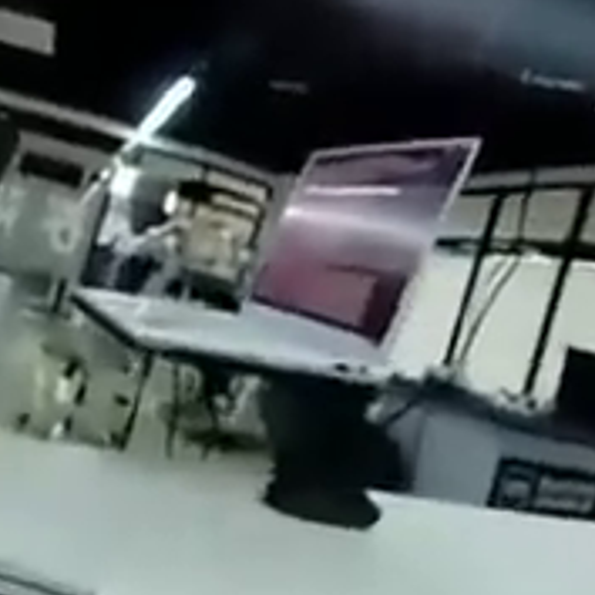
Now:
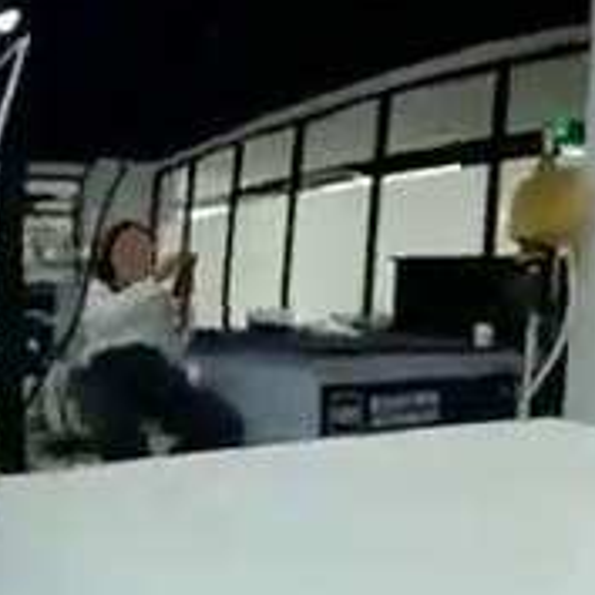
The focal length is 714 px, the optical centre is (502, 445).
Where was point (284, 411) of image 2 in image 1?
[463, 472]
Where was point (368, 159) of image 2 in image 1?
[559, 242]
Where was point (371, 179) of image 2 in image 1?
[559, 263]
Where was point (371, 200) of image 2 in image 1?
[555, 283]
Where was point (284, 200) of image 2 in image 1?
[468, 261]
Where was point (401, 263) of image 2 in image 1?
[572, 353]
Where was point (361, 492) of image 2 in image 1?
out of view
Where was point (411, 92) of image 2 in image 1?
out of view
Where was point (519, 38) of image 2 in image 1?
out of view
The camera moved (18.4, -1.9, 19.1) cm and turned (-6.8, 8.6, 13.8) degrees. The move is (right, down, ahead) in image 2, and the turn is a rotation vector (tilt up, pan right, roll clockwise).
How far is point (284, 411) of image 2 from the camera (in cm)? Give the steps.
In image 1: (463, 472)
Lens distortion: too large to triangulate
Depth ≈ 223.2 cm
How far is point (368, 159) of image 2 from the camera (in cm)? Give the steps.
In image 1: (559, 242)
Lens distortion: too large to triangulate
Depth ≈ 419.8 cm
